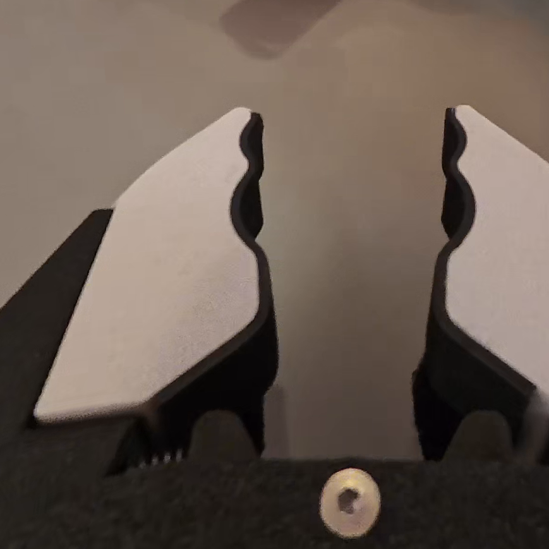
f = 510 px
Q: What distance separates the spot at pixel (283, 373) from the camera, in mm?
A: 225
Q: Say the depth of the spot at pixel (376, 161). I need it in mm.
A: 262
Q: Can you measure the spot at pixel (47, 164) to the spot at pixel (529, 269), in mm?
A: 238
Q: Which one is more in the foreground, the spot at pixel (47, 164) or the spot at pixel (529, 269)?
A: spot at pixel (529, 269)
